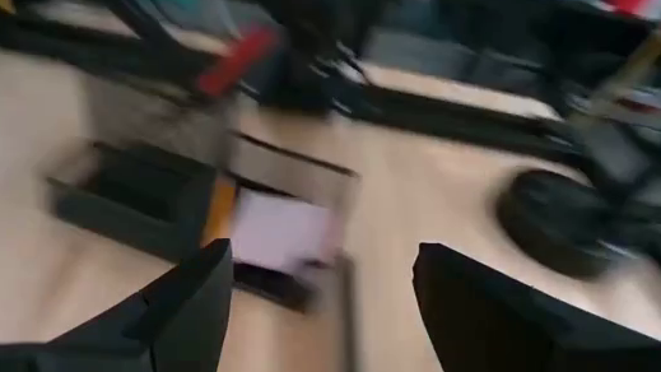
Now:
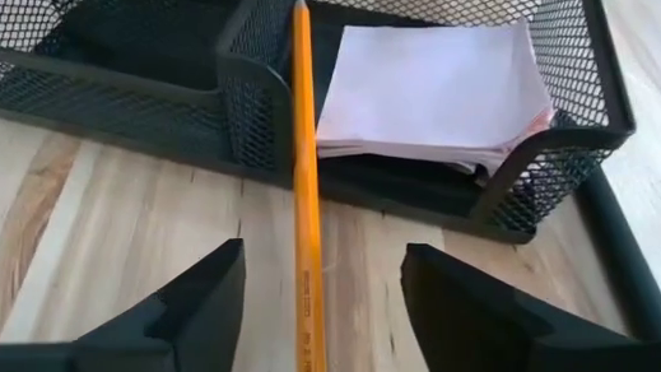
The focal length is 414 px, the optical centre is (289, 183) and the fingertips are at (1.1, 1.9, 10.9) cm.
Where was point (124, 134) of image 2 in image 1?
[121, 235]
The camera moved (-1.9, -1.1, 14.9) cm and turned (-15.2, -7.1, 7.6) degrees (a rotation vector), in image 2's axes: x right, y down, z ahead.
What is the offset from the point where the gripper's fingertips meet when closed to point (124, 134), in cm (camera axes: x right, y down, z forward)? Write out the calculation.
Match in image 1: (121, 235)
Lens distortion: small
Without the rotation = (121, 235) rotated by (15.2, 7.1, -7.6) degrees = (180, 142)
Shift in x = 180 - 124 = 56 px
Pixels from centre = 180 - 289 = -109 px
Depth = (focal length × move right - pixels from centre × move ahead) / shift = (414 × (-1.9) - (-109) × 14.9) / 56 = (-786.6 - (-1624.1)) / 56 = 837.5 / 56 = 15.0 cm
Right of the camera = (x - centre x) × depth / focal length = (124 - 289) × 15.0 / 414 = -6.0 cm
Down from the camera = (y - centre y) × depth / focal length = (134 - 183) × 15.0 / 414 = -1.8 cm
From the fingertips = (right, down, depth) - fingertips = (-6.0, -1.8, 15.0) - (1.1, 1.9, 10.9) = (-7.1, -3.7, 4.1) cm
Between the fingers? no
